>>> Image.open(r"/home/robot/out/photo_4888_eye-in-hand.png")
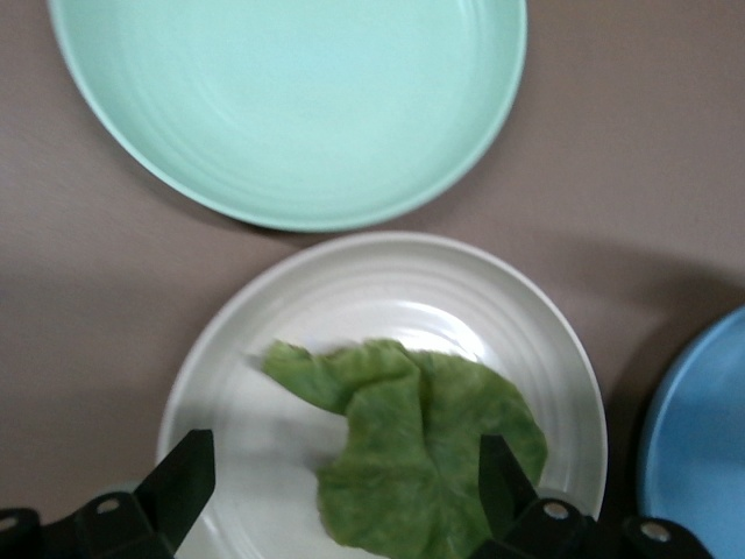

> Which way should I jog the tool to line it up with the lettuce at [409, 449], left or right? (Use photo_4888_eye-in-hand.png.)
right
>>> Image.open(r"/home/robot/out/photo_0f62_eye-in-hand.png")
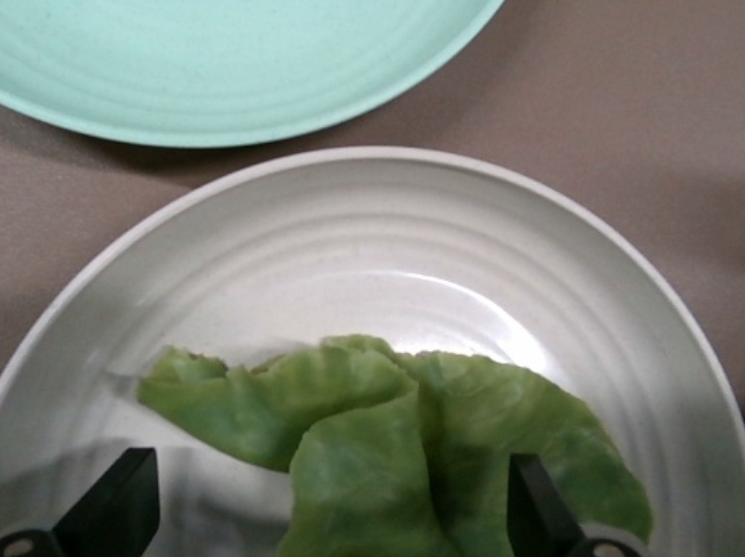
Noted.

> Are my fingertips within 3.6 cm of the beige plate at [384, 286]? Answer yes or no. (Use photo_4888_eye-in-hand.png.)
no
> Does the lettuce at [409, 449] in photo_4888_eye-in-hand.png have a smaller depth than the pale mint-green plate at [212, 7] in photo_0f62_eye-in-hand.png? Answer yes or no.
no
